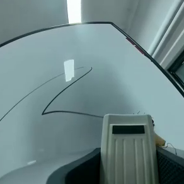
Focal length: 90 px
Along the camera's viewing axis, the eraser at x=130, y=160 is 63 millimeters out.
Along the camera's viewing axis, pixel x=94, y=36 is 338 millimeters out.
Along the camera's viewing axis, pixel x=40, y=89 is 212 millimeters out.
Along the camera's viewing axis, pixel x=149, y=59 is 293 millimeters out.
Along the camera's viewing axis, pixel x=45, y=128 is 169 millimeters out.
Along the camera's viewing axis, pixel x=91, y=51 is 288 millimeters out.
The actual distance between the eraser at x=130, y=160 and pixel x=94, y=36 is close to 380 millimeters.
